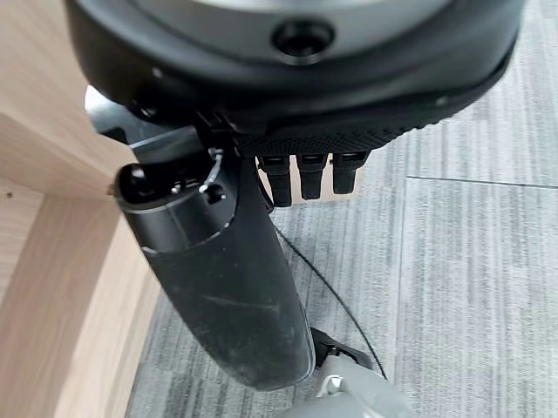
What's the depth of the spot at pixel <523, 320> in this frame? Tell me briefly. 50.6 cm from the camera.
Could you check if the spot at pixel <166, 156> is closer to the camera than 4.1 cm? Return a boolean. False
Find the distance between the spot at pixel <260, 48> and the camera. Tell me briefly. 4.7 cm from the camera.
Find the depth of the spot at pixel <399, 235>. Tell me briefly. About 59.0 cm from the camera.
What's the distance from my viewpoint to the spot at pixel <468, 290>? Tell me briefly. About 53.7 cm.
